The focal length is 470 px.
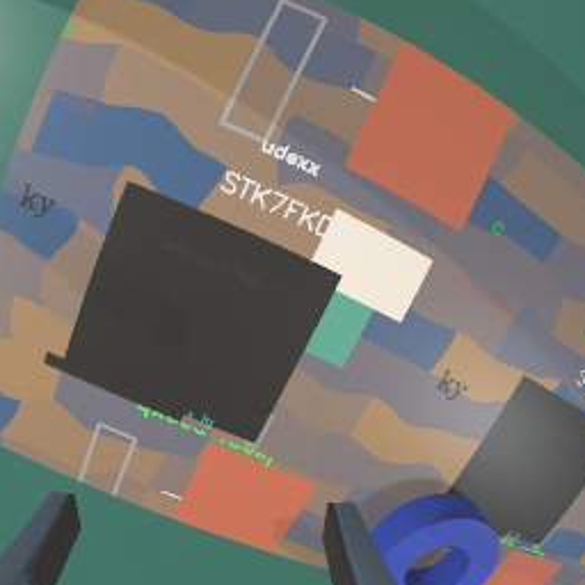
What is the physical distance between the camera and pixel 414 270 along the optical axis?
17.0 centimetres

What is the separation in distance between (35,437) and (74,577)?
0.273ft

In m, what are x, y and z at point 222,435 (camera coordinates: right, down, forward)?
(-0.027, 0.055, 0.176)

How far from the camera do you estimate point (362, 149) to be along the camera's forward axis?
0.159 m

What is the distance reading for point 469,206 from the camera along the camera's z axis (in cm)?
16.7

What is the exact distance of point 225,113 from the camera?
15.2 cm

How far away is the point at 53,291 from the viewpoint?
0.158 m

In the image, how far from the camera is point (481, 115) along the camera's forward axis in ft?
0.524

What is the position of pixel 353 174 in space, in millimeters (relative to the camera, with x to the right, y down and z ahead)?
(21, -41, 160)

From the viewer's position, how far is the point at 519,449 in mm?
192

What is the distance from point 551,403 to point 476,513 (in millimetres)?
59

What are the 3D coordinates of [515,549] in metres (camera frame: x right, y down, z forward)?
(0.123, 0.129, 0.207)

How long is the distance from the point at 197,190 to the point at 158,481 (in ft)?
0.381

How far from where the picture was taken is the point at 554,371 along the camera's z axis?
185 mm

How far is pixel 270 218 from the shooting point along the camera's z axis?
161 millimetres
